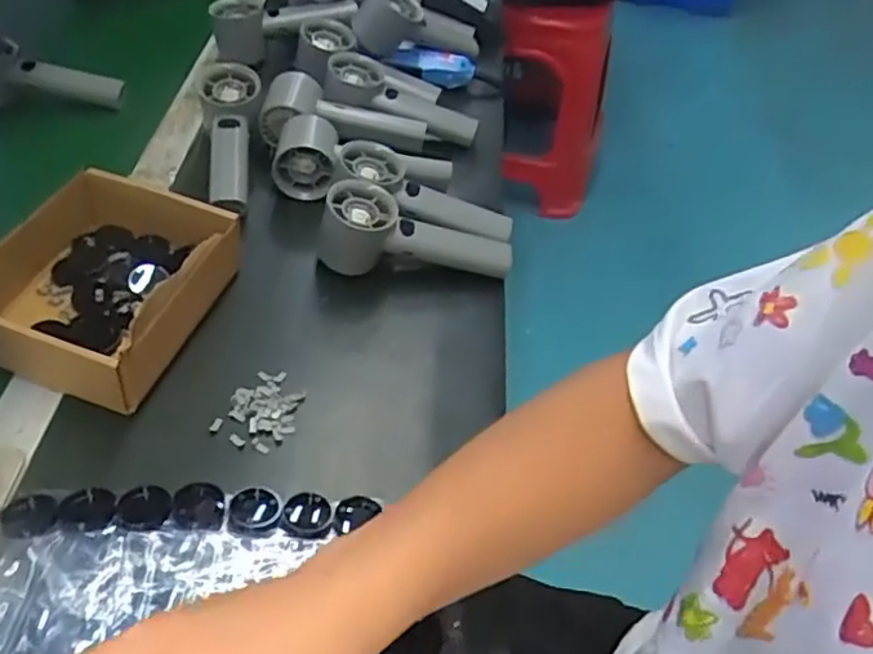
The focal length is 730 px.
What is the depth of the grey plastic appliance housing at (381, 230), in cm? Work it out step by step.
Opposite edges: (318, 243), (511, 246)
Real size ≈ 15.9 cm
Size in pixels = sqrt((511 - 318)^2 + (246 - 243)^2) = 193 px
Distance from the camera = focal length * real size / size in pixels = 730 * 15.9 / 193 = 60.1 cm
